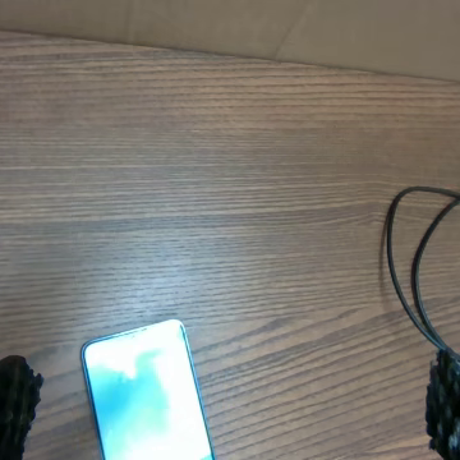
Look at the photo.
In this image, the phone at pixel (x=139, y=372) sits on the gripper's left.
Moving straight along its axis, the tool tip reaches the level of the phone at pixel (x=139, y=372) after 0.154 meters.
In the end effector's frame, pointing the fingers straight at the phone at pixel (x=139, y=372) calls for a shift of 0.069 meters to the left and 0.152 meters down.
